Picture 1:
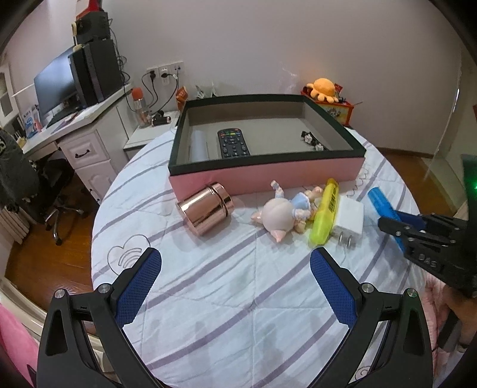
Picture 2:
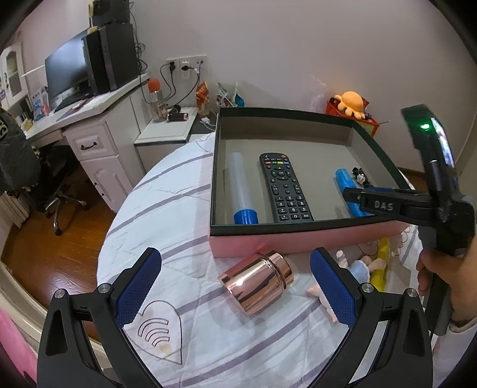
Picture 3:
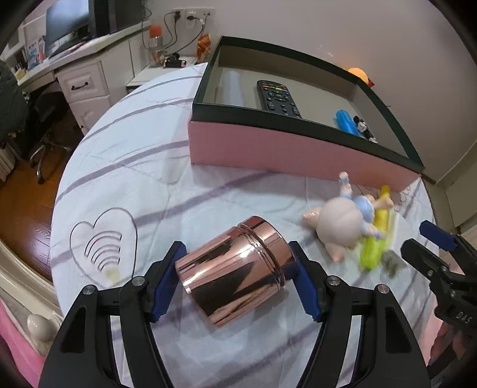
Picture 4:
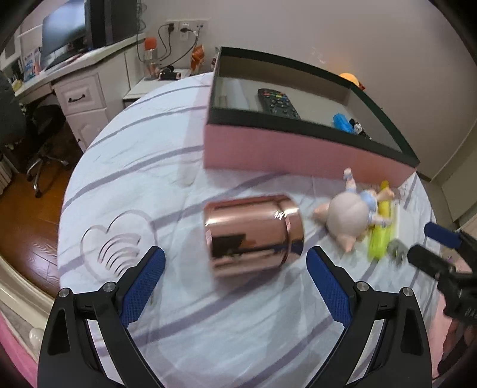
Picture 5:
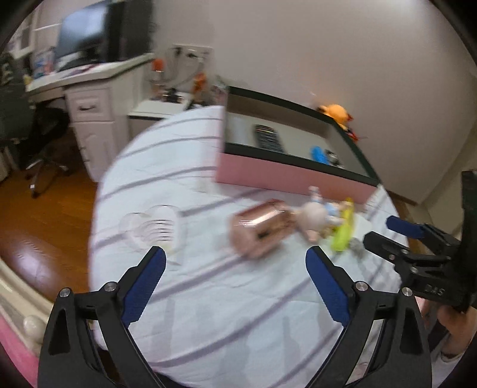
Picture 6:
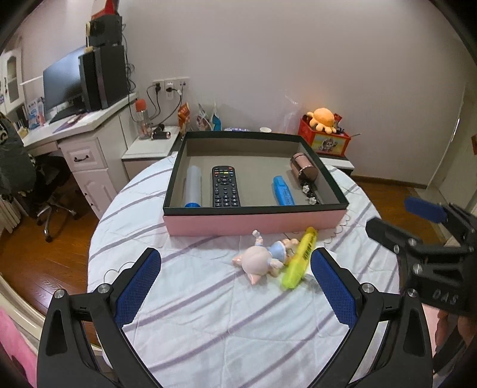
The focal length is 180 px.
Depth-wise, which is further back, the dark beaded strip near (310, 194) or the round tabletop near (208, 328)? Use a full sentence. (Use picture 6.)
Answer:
Between the dark beaded strip near (310, 194) and the round tabletop near (208, 328), the more distant from the lens is the dark beaded strip.
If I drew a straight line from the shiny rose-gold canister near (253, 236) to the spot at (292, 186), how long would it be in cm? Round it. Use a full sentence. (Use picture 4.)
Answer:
Taking depth into account, the shiny rose-gold canister near (253, 236) and the spot at (292, 186) are 9 cm apart.
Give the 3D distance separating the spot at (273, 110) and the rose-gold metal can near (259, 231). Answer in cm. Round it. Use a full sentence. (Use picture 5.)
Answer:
Measured point to point, the spot at (273, 110) and the rose-gold metal can near (259, 231) are 32 cm apart.
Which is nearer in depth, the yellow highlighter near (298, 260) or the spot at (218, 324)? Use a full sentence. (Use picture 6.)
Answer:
Between the yellow highlighter near (298, 260) and the spot at (218, 324), the one more in the foreground is the spot at (218, 324).
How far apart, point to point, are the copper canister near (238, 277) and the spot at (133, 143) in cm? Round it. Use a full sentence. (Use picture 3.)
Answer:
Between the copper canister near (238, 277) and the spot at (133, 143), the distance is 15 cm.
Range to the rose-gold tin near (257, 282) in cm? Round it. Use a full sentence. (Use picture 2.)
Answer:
The rose-gold tin near (257, 282) is at a depth of 13 cm.
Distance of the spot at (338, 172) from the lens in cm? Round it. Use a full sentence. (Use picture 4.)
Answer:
Measured from the camera, the spot at (338, 172) is 17 cm away.
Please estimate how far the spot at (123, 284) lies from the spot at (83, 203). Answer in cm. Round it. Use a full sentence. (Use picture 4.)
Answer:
The spot at (123, 284) and the spot at (83, 203) sit about 10 cm from each other.
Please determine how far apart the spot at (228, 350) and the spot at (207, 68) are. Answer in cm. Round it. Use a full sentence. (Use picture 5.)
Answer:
The straight-line distance between the spot at (228, 350) and the spot at (207, 68) is 126 cm.
